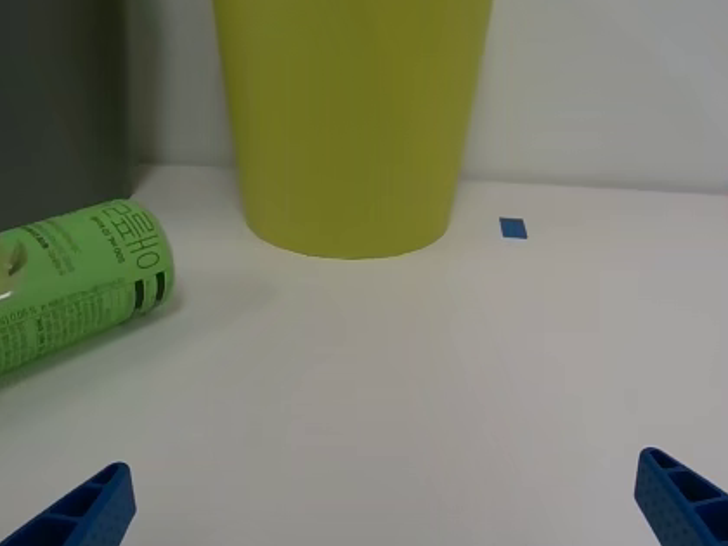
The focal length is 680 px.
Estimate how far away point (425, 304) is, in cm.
41.6
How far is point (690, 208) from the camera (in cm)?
58.7
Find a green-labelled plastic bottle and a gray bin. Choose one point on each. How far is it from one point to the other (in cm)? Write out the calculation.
Green-labelled plastic bottle: at (63, 286), depth ≈ 32.0 cm
Gray bin: at (42, 33), depth ≈ 41.4 cm
Offset in the image plane ≈ 16.5 cm
Depth offset = 41.4 − 32.0 = 9.4 cm
Total distance = √(offset in the image plane² + depth offset²) = √(16.5² + 9.4²) = 19.0 cm
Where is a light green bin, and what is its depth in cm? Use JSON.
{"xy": [351, 51], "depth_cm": 38.9}
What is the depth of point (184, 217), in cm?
51.1
